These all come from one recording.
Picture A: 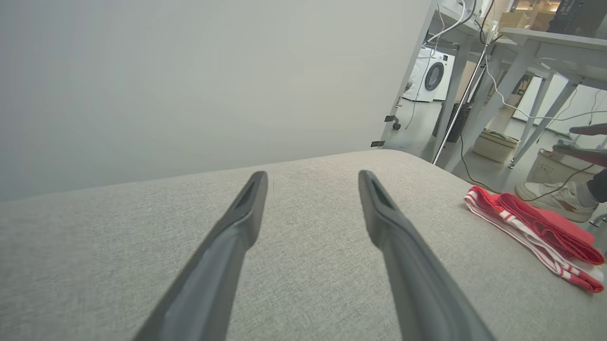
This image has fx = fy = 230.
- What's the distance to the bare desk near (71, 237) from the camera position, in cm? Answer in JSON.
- {"result_cm": 19.5}
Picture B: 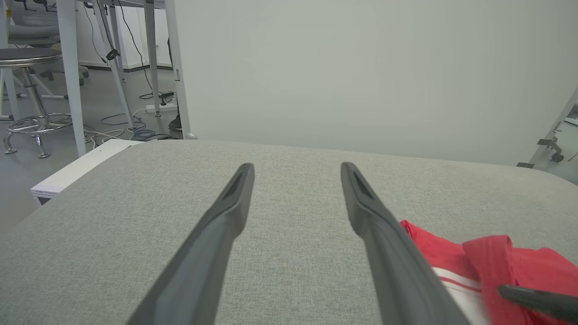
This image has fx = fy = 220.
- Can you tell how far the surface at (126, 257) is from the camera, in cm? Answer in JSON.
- {"result_cm": 23.4}
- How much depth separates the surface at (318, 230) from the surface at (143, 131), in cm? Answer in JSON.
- {"result_cm": 104.8}
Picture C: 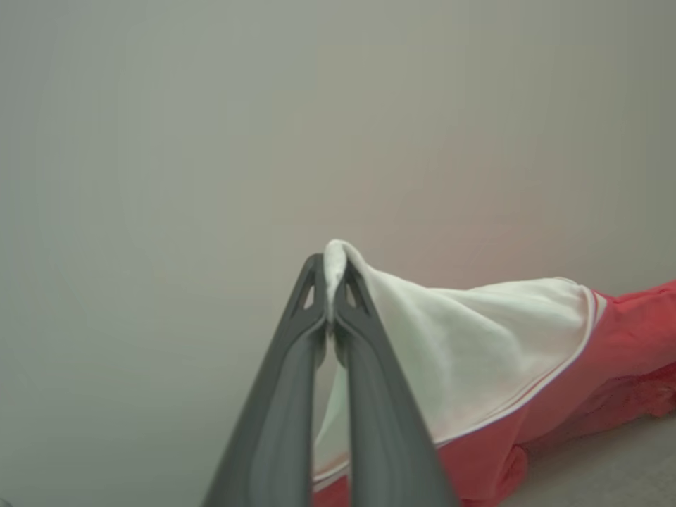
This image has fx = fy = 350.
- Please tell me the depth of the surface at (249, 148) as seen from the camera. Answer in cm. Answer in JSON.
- {"result_cm": 29.4}
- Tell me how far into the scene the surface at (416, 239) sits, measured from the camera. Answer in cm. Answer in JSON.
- {"result_cm": 35.5}
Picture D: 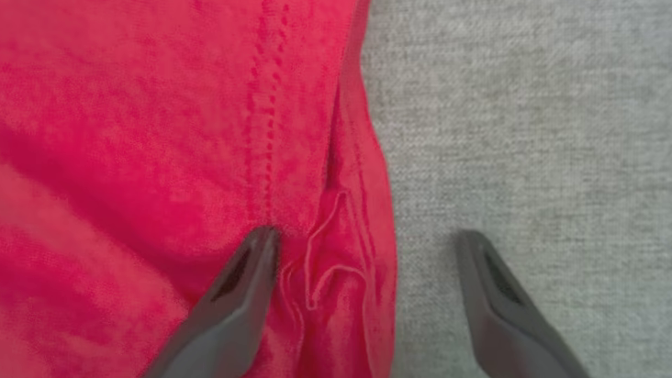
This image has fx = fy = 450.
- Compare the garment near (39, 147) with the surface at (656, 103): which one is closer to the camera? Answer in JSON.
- {"result": "surface at (656, 103)"}
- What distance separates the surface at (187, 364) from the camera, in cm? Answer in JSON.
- {"result_cm": 7.1}
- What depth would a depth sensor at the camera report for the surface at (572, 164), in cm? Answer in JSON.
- {"result_cm": 9.2}
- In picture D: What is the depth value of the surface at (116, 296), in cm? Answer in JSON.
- {"result_cm": 11.2}
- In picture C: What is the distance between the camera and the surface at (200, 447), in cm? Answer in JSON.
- {"result_cm": 40.8}
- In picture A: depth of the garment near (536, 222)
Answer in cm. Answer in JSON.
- {"result_cm": 32.0}
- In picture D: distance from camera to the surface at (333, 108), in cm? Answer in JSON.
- {"result_cm": 9.6}
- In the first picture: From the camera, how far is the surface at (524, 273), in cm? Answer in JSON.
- {"result_cm": 26.1}
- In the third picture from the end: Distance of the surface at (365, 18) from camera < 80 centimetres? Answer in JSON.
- {"result": true}
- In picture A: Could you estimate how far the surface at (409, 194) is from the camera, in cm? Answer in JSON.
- {"result_cm": 37.1}
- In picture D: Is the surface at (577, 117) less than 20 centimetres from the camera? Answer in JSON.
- {"result": true}
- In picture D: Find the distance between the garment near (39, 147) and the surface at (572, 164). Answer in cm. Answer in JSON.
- {"result_cm": 12.4}
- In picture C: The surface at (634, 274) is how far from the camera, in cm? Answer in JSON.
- {"result_cm": 42.2}
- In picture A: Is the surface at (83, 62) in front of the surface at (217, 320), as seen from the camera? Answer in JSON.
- {"result": false}
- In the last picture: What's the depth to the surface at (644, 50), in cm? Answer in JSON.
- {"result_cm": 8.8}
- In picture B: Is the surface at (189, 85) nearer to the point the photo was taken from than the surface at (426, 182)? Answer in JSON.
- {"result": false}
